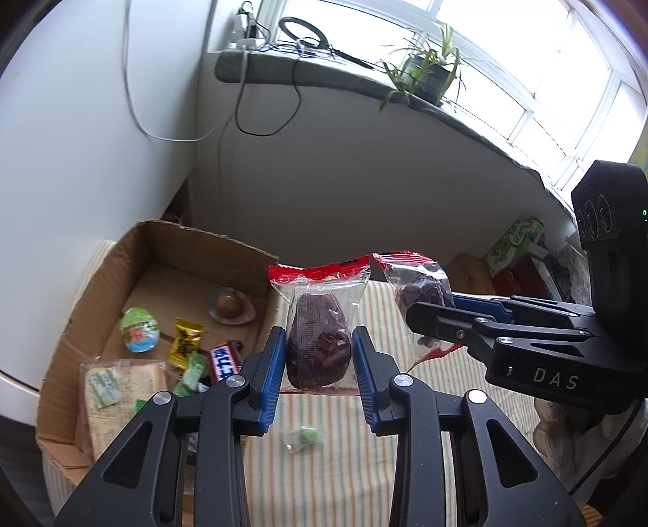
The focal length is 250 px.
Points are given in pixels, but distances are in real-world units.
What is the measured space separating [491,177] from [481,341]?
741 mm

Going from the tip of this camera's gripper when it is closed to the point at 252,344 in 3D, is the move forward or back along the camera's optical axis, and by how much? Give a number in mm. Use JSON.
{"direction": "forward", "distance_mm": 96}

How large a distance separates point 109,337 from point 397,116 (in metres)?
0.65

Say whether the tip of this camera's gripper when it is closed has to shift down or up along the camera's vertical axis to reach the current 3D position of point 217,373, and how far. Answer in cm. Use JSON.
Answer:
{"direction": "down", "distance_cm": 4.3}

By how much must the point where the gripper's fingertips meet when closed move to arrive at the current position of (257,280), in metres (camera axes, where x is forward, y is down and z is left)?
(0.117, -0.024, 0.062)

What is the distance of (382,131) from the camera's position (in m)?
0.51

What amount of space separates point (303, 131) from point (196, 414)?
1.899 feet

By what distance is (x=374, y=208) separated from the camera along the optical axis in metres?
0.70

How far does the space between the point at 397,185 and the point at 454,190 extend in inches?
7.39

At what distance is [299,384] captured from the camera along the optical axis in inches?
4.16

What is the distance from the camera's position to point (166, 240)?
22.6 cm

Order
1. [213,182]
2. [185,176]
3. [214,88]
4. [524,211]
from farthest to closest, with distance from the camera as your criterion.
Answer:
[524,211], [213,182], [185,176], [214,88]

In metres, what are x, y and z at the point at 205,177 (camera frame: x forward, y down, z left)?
(0.595, -0.252, 0.309)

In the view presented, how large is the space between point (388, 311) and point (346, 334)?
0.21 meters

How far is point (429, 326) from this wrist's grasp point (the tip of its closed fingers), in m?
0.06

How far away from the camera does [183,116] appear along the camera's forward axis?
1.308ft

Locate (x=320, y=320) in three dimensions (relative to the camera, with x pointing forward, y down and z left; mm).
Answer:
(111, 22, -1)

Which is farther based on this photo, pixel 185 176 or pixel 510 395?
pixel 185 176

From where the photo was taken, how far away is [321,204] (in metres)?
0.69

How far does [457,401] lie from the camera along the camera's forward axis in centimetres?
6.6

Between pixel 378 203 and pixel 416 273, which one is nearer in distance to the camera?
pixel 416 273

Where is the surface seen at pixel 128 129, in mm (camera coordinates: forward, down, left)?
(237, -202, 275)

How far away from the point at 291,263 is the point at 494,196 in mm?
748

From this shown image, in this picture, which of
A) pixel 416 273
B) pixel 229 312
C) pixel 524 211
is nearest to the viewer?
pixel 416 273

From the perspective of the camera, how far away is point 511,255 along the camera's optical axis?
2.445ft

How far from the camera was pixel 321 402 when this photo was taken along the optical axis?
215mm

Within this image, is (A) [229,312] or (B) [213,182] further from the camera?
(B) [213,182]
